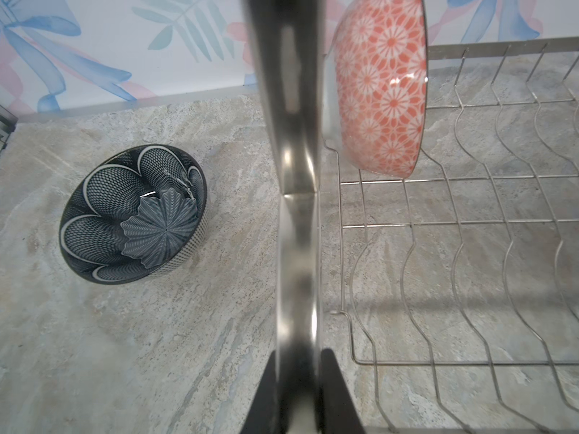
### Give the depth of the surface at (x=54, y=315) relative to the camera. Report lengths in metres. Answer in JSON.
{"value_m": 0.23}

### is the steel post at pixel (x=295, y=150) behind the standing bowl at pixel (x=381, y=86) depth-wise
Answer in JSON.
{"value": false}

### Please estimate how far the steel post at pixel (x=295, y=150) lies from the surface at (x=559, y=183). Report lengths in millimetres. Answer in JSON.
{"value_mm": 314}

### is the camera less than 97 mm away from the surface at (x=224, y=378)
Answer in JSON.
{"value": false}

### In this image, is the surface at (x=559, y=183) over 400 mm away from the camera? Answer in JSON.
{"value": false}

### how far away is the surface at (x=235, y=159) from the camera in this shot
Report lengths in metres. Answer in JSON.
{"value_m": 0.29}

